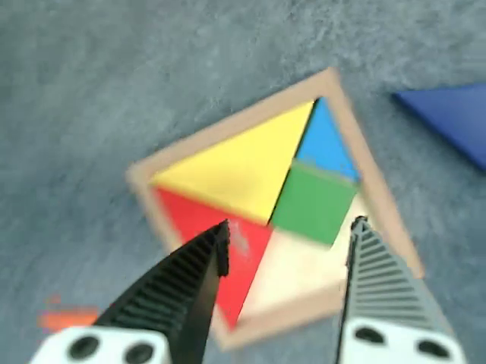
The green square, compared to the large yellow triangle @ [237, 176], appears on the right side in the image.
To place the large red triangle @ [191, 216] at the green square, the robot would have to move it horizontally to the right in the image.
